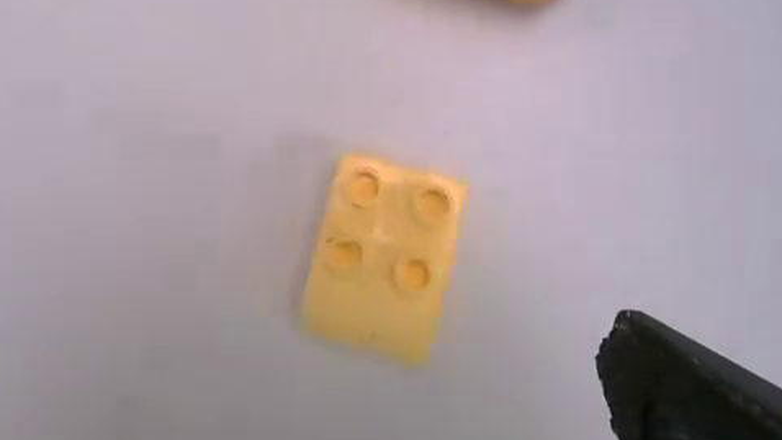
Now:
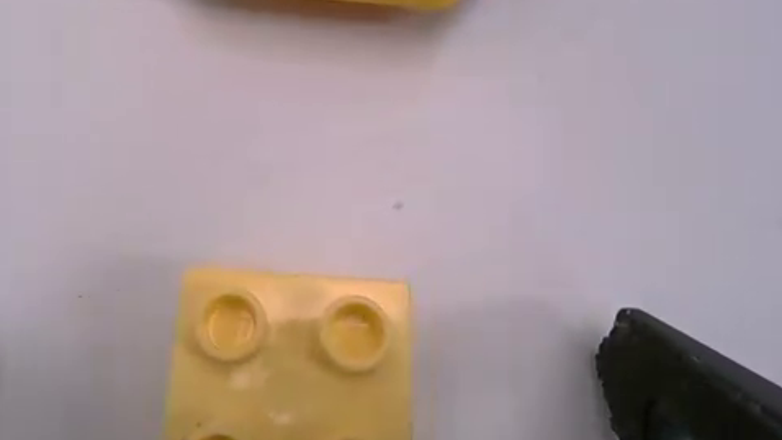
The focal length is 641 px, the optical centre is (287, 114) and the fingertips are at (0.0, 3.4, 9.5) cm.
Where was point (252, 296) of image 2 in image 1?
[378, 175]
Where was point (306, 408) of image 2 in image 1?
[399, 237]
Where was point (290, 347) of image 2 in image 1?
[395, 205]
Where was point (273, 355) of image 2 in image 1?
[385, 207]
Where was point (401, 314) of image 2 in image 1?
[460, 201]
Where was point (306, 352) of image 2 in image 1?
[403, 209]
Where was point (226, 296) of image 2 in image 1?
[364, 172]
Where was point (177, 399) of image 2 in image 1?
[330, 218]
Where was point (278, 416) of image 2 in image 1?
[383, 238]
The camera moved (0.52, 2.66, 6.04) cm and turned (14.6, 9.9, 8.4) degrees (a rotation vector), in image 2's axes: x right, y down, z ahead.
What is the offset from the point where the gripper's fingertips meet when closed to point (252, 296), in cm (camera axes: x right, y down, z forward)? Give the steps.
In image 1: (378, 175)
Lens distortion: small
Corrected for the turn = (378, 175) rotated by (-14.6, -9.9, -8.4) degrees = (289, 339)
Parallax in y = 339 - 296 = 43 px
Pixels from centre = 339 - 114 = 225 px
Depth = (focal length * move down - pixels from centre * move ahead) / parallax = (641 * 2.66 - 225 * 6.04) / 43 = (1705.06 - 1359) / 43 = 346.06 / 43 = 8.0 cm
Right of the camera = (x - centre x) * depth / focal length = (252 - 287) * 8.0 / 641 = -0.4 cm
Down from the camera = (y - centre y) * depth / focal length = (296 - 114) * 8.0 / 641 = 2.3 cm
From the fingertips = (right, down, depth) - fingertips = (-0.4, 2.3, 8.0) - (0.0, 3.4, 9.5) = (-0.4, -1.1, -1.5) cm
Would closing now pinch that exact spot? maybe
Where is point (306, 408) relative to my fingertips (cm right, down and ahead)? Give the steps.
In image 1: (399, 237)
Lens distortion: small
Corrected for the turn = (399, 237) rotated by (-14.6, -9.9, -8.4) degrees = (322, 404)
Parallax in x = 322 - 306 = 16 px
Pixels from centre = 322 - 287 = 35 px
Depth = (focal length * move right - pixels from centre * move ahead) / parallax = (641 * 0.52 - 35 * 6.04) / 16 = (333.32 - 211.4) / 16 = 121.92 / 16 = 7.6 cm
Right of the camera = (x - centre x) * depth / focal length = (306 - 287) * 7.6 / 641 = 0.2 cm
Down from the camera = (y - centre y) * depth / focal length = (408 - 114) * 7.6 / 641 = 3.5 cm
From the fingertips = (right, down, depth) - fingertips = (0.2, 3.5, 7.6) - (0.0, 3.4, 9.5) = (0.2, 0.1, -1.9) cm
Would closing now pinch that exact spot? yes
